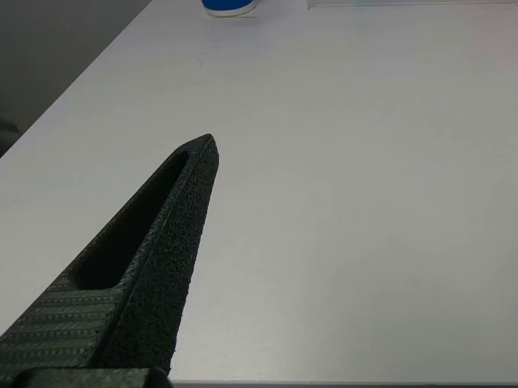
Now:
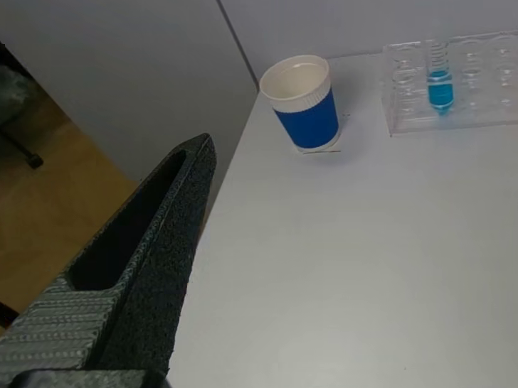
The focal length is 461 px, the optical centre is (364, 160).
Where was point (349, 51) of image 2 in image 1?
out of view
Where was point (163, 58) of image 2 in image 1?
out of view
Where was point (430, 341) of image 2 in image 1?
[334, 140]
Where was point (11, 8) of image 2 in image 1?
out of view
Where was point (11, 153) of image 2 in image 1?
out of view
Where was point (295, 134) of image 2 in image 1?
out of view
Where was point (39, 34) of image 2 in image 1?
out of view
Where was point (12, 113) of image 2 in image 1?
out of view
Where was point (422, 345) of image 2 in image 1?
[325, 143]
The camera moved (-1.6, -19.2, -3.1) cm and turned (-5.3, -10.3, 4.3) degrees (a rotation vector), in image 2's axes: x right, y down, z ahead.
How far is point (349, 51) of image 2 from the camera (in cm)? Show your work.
In image 1: out of view, so can't triangulate
Depth by eye ≈ 68.1 cm
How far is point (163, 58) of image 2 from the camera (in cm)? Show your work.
In image 1: out of view, so can't triangulate
Depth by eye ≈ 75.4 cm
